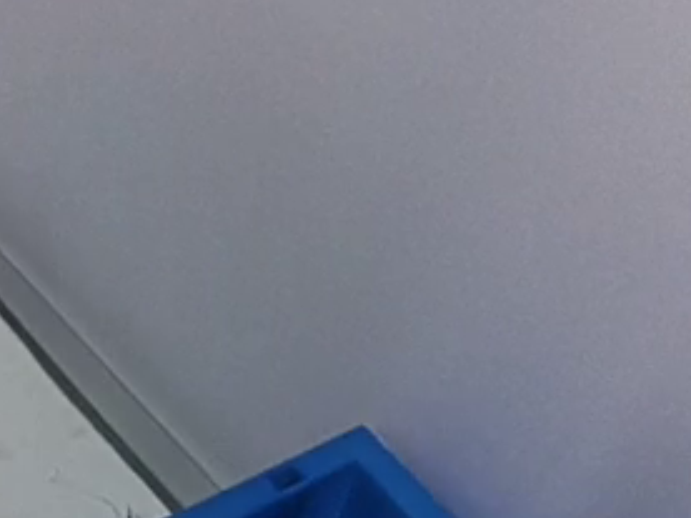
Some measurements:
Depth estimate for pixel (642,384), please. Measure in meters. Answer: 0.225 m
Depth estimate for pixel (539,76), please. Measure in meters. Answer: 0.220 m
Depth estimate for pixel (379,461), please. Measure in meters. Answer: 0.267 m
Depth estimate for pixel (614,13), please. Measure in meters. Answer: 0.201 m
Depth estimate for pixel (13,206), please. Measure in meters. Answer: 0.445 m
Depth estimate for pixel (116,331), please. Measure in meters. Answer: 0.407 m
